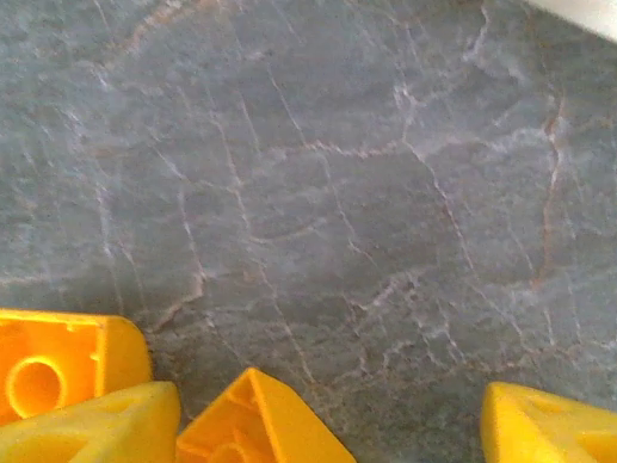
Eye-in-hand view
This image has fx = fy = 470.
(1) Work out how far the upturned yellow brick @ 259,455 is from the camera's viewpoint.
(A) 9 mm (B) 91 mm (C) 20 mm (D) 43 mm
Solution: B
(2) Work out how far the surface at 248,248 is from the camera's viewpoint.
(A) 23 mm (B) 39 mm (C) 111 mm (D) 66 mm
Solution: C
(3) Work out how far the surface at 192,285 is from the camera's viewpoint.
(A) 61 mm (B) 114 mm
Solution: B
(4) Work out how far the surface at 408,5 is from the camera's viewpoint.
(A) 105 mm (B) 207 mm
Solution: A
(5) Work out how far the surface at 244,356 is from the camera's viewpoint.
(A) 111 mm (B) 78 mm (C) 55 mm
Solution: A
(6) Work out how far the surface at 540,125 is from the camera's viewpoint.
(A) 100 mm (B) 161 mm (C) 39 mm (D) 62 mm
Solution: A
